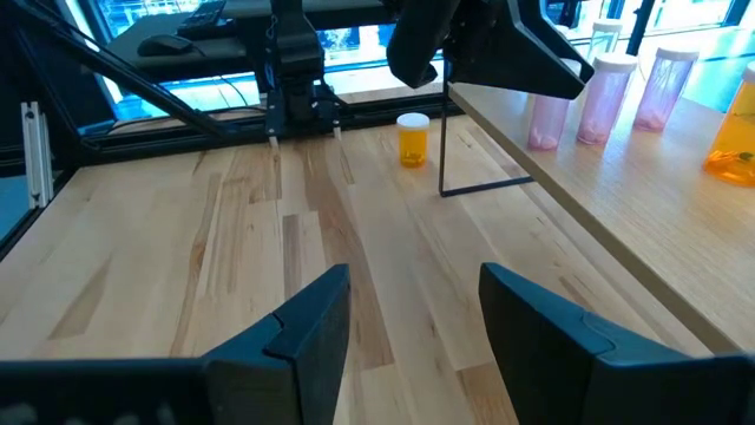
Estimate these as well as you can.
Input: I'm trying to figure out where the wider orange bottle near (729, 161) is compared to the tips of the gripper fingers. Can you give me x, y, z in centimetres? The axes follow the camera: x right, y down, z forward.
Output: (21.1, -5.2, 13.5)
